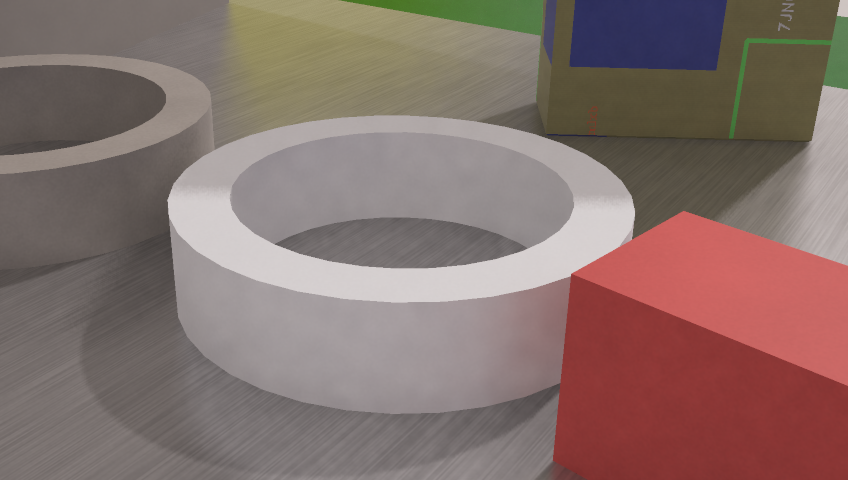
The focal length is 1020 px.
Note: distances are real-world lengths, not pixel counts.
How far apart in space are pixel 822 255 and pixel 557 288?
10.1 cm

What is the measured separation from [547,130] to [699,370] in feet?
0.612

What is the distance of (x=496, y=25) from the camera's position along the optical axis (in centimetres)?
405.8

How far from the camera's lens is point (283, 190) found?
253mm

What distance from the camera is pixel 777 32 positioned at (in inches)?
12.48

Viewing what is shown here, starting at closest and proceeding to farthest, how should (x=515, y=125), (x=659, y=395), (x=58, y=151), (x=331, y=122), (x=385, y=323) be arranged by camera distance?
(x=659, y=395)
(x=385, y=323)
(x=58, y=151)
(x=331, y=122)
(x=515, y=125)

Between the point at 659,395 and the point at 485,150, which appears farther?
the point at 485,150

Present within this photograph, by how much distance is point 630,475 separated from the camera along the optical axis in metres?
0.169

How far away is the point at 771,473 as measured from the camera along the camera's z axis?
0.150 m

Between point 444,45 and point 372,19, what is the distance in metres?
0.053

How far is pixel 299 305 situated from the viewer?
18.6cm

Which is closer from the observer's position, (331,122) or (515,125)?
(331,122)

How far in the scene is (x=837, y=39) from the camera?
399.2 centimetres

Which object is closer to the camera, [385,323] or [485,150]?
[385,323]

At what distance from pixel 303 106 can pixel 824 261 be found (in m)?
0.218

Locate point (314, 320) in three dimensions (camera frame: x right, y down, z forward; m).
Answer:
(-0.020, 0.015, 0.186)

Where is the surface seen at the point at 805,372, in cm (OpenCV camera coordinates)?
(5.3, 1.8, 14.1)

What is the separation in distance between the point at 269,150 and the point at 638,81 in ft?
0.437

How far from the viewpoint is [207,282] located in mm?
199

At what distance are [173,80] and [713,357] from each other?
0.197 m

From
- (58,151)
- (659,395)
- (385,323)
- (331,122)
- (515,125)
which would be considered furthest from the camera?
(515,125)

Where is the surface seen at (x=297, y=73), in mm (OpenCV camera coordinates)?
(-48, -63, 389)

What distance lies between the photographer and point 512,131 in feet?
0.868
